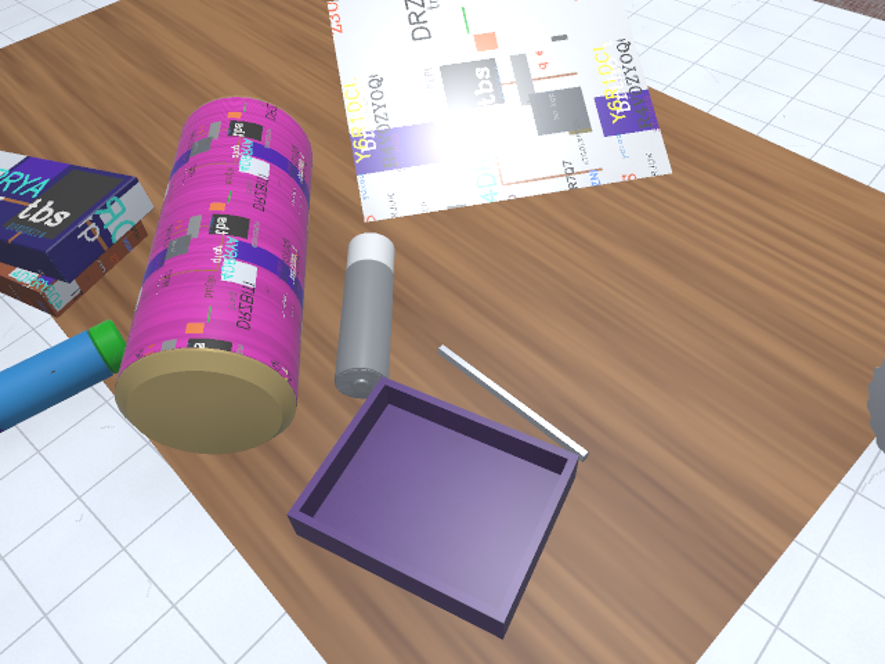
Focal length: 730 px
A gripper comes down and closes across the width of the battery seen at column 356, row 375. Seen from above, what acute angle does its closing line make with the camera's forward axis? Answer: Approximately 89 deg.
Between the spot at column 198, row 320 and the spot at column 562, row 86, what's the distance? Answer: Approximately 20.4 cm.
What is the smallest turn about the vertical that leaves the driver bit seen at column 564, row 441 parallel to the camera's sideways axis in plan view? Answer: Approximately 45 deg.
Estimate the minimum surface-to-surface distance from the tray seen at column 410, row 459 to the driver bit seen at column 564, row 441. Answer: Approximately 0.5 cm.
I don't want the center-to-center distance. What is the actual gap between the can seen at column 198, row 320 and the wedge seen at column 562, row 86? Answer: Approximately 1.9 cm.
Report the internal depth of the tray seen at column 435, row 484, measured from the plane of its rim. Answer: Approximately 1.1 cm.
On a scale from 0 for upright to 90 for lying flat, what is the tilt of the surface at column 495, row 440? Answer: Approximately 1 deg.
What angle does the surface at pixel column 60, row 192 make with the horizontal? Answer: Approximately 9 deg.
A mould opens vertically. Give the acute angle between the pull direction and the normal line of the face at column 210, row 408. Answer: Approximately 90 deg.
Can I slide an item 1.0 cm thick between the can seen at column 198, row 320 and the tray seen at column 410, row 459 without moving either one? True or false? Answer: True.
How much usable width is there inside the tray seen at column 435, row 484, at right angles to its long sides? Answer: Approximately 5.0 cm.
